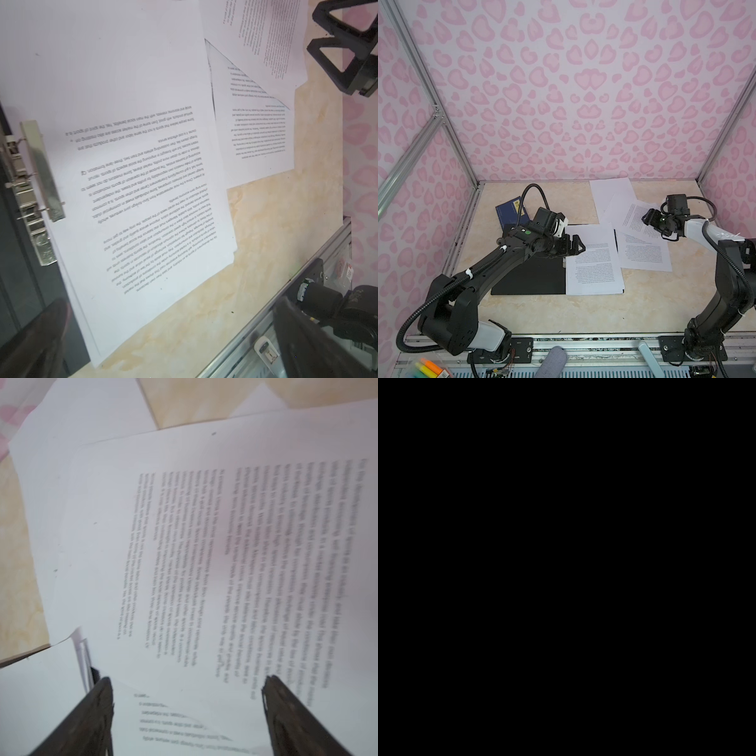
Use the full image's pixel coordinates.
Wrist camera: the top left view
The clip near (28, 176) is located 136 millimetres from the end effector's fingertips.
